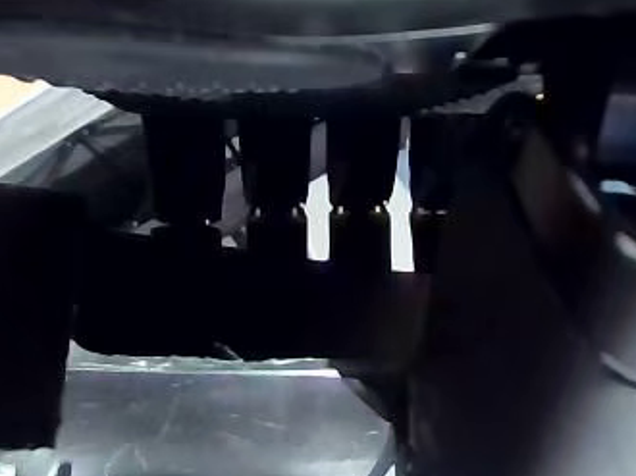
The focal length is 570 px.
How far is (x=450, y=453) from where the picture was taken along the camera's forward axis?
73 millimetres

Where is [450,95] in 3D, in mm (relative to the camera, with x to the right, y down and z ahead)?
(19, -20, 81)

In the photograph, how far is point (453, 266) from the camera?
67mm

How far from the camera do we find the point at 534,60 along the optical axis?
0.058 m

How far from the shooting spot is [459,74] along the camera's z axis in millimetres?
67

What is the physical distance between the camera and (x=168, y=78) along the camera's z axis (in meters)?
0.062

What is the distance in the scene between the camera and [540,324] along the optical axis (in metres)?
0.052

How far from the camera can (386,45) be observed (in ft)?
0.177

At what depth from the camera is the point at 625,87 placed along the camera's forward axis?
48 mm

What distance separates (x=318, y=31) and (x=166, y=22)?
0.046ft

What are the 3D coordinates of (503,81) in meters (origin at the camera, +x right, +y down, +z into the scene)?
(0.022, -0.018, 0.068)

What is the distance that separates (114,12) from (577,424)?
5.6 centimetres

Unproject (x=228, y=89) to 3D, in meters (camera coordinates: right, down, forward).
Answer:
(-0.010, -0.016, 0.063)

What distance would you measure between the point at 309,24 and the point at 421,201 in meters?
0.071

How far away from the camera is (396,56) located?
5.6cm

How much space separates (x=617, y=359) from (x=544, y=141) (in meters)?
0.019

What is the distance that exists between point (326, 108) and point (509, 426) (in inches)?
2.55
